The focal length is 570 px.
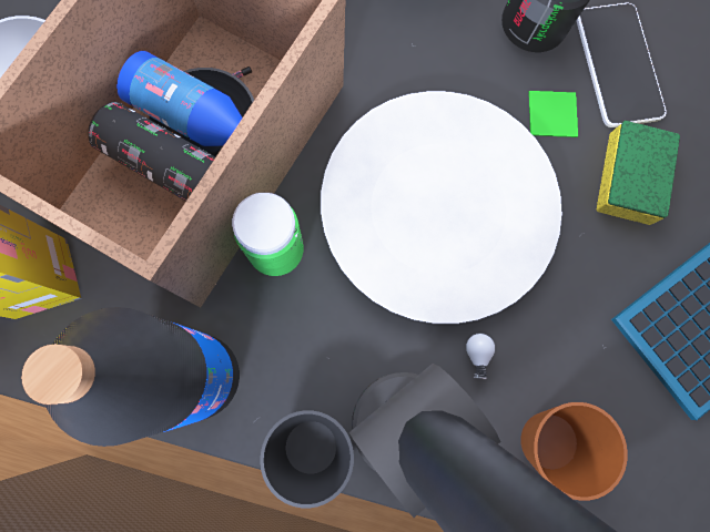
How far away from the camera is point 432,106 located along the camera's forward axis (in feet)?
2.114

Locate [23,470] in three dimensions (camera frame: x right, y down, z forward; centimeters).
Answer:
(-81.9, 50.6, 141.6)

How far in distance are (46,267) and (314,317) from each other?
26.5 centimetres

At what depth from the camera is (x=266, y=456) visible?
1.670 ft

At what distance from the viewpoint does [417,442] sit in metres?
0.382

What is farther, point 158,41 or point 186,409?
point 158,41

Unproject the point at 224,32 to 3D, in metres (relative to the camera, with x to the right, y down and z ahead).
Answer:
(-0.152, -0.273, 0.670)

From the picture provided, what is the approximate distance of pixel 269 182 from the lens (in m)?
0.596

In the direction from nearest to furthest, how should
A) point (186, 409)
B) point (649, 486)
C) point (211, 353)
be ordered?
point (186, 409), point (211, 353), point (649, 486)

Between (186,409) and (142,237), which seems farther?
(142,237)

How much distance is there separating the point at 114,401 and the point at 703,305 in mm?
585

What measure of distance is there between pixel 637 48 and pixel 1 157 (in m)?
0.688

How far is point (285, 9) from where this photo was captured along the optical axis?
55.9cm

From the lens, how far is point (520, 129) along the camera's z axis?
63.8 cm

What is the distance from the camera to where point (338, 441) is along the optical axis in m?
0.560

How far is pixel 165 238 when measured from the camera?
0.450 meters

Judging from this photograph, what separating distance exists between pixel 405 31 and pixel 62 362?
1.807 feet

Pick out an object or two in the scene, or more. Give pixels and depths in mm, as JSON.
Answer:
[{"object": "plate", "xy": [440, 207], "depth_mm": 636}, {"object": "bottle", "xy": [178, 100], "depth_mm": 557}, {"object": "can", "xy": [149, 149], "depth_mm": 552}, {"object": "sponge", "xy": [638, 173], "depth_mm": 619}]
